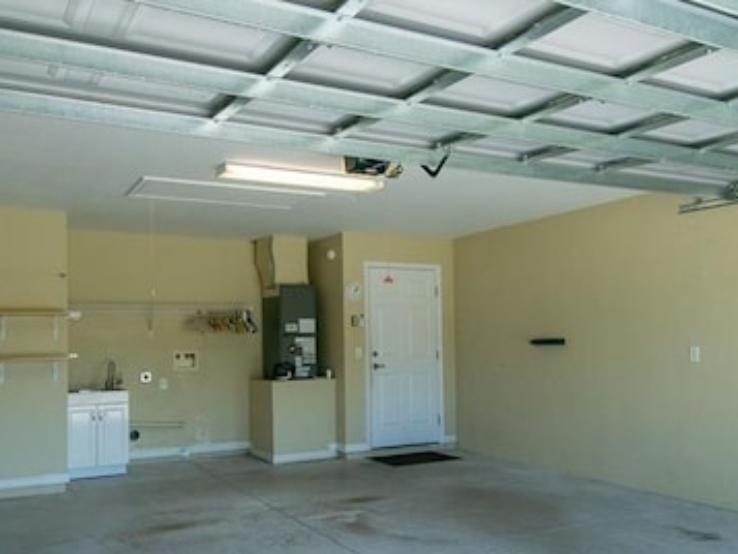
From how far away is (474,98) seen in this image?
3.32 m

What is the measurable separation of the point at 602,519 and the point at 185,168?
3.80 meters

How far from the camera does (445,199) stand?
5.98 metres

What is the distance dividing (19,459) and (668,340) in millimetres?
5523

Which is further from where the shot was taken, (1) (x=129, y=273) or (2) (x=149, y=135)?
(1) (x=129, y=273)

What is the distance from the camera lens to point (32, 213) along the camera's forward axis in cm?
607

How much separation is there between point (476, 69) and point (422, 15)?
317mm

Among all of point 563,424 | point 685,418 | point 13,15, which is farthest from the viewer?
point 563,424

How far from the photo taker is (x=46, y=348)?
605 cm

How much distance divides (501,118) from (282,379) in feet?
15.5

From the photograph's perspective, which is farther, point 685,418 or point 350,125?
point 685,418

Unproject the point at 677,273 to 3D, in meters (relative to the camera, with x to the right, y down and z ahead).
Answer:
(2.45, -0.01, 5.73)

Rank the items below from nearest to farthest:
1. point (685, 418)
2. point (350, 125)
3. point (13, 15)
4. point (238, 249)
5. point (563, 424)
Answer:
point (13, 15) < point (350, 125) < point (685, 418) < point (563, 424) < point (238, 249)

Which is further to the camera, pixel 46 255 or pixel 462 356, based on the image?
pixel 462 356

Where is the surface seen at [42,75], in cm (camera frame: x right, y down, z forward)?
(-134, -82, 291)

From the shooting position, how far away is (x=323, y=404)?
764cm

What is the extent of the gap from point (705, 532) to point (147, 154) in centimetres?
435

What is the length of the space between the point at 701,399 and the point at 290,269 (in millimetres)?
4346

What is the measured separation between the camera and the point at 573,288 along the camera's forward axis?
21.8 feet

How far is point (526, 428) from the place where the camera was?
714 centimetres

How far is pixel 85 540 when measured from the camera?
14.6 feet

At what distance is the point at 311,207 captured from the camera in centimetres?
624

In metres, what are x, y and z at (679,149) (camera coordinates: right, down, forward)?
(1.71, -0.69, 4.03)
